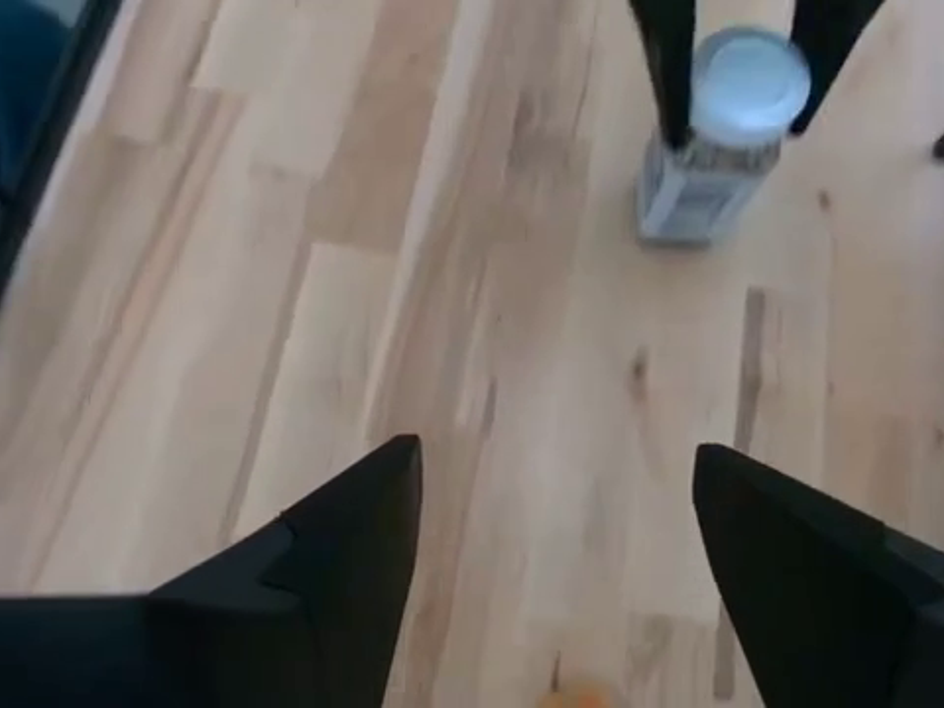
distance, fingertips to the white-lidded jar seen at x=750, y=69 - 195 millimeters
